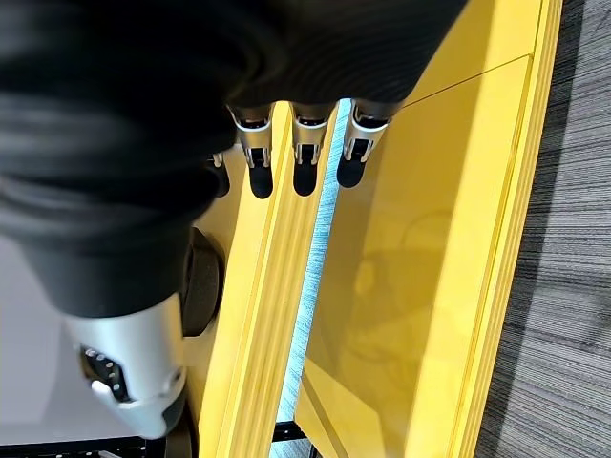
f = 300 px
The distance from the camera to the point at column 581, row 184 is 20 in.
Looking through the camera, the point at column 206, row 304 is about 15 in away.
Between the point at column 303, row 97 and the point at column 513, row 193, the more distant from the lens is the point at column 513, row 193.
